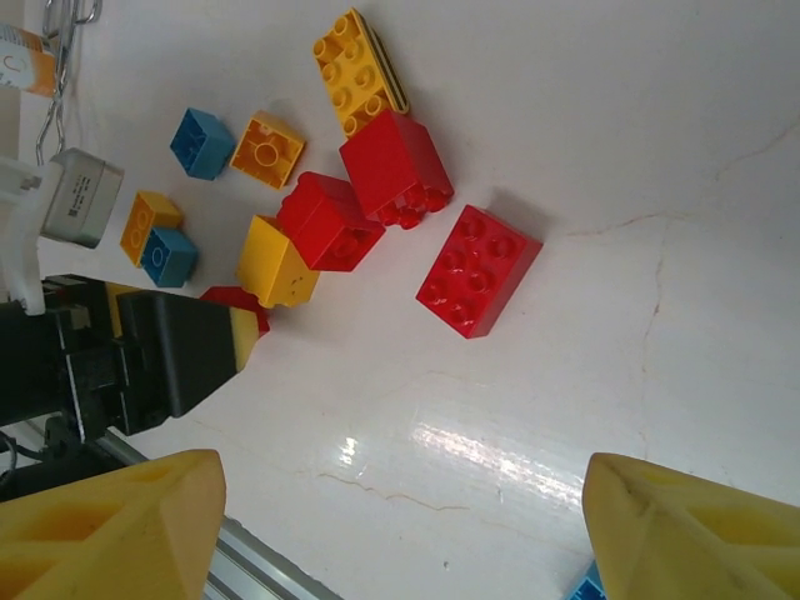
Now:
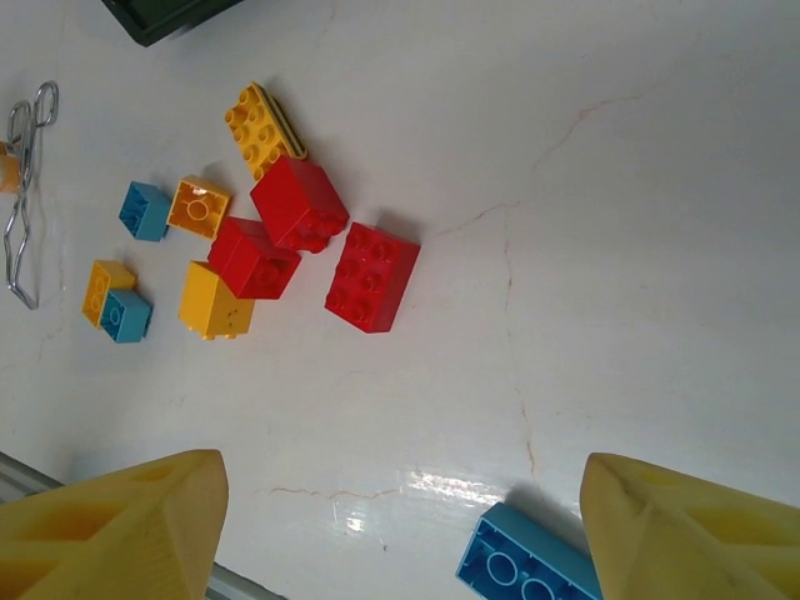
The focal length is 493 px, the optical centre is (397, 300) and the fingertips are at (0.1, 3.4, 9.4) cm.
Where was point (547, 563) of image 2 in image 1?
out of view
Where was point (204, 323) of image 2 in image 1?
[266, 289]
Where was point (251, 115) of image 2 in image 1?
[348, 51]
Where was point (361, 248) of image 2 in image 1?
[474, 239]
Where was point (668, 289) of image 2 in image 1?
out of view
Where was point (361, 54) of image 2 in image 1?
out of view
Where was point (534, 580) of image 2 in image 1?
out of view
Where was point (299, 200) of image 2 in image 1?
[403, 169]
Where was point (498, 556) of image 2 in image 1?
out of view
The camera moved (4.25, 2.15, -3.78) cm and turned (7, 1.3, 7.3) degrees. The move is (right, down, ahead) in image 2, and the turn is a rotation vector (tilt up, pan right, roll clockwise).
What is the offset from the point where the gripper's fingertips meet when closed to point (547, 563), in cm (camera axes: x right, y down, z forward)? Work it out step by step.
Match in image 1: out of view, so can't triangulate
Depth by eye ≈ 18.5 cm
Right of the camera = (x - centre x) × depth / focal length = (547 - 397) × 18.5 / 493 = 5.6 cm
Down from the camera = (y - centre y) × depth / focal length = (563 - 300) × 18.5 / 493 = 9.9 cm
From the fingertips = (right, down, depth) - fingertips = (5.6, 9.9, 18.5) - (0.1, 3.4, 9.4) = (5.5, 6.5, 9.1) cm
Between the fingers? no
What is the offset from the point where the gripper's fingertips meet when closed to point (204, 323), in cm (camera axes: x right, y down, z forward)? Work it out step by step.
Match in image 1: (266, 289)
Lens distortion: small
Without the rotation = (266, 289) rotated by (-7, -1.3, -7.3) degrees = (257, 367)
Parallax in x = 257 - 204 = 53 px
Pixels from centre = 257 - 397 = -140 px
Depth = (focal length × move right - pixels from centre × move ahead) / parallax = (493 × 4.25 - (-140) × (-3.78)) / 53 = (2095.25 - 529.2) / 53 = 1566.05 / 53 = 29.5 cm
Right of the camera = (x - centre x) × depth / focal length = (204 - 397) × 29.5 / 493 = -11.5 cm
Down from the camera = (y - centre y) × depth / focal length = (323 - 300) × 29.5 / 493 = 1.4 cm
From the fingertips = (right, down, depth) - fingertips = (-11.5, 1.4, 29.5) - (0.1, 3.4, 9.4) = (-11.6, -2.0, 20.1) cm
Between the fingers? no
